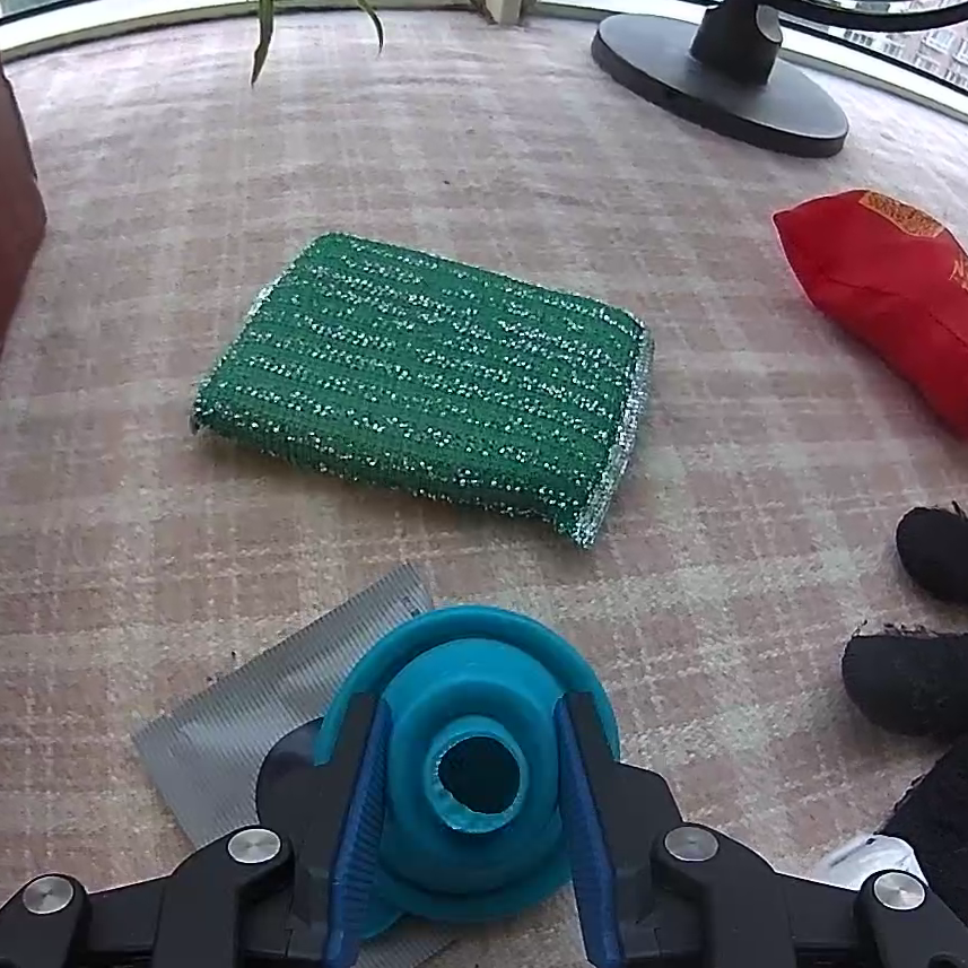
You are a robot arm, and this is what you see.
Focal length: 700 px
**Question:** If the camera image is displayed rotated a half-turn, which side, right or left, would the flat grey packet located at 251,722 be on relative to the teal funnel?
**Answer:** Right.

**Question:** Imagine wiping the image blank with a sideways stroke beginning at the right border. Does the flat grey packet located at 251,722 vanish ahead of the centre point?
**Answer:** No.

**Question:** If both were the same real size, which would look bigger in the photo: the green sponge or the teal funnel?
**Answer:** The teal funnel.

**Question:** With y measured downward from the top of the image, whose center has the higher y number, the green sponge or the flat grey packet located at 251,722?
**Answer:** The flat grey packet.

